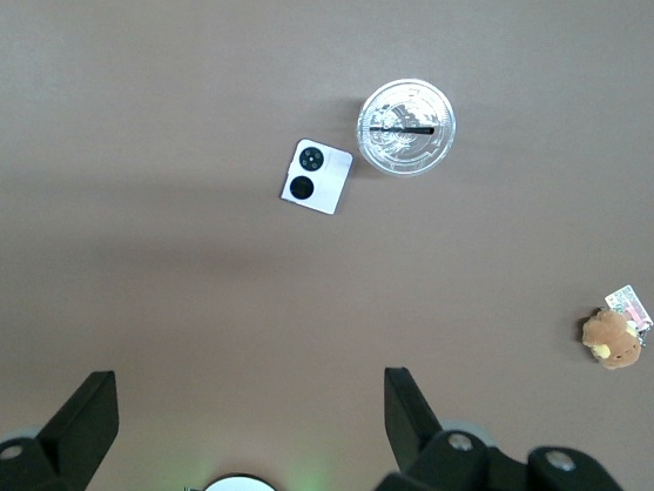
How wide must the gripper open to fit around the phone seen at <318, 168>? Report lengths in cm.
Approximately 7.6 cm.

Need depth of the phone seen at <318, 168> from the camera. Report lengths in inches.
Approximately 23.5 in.

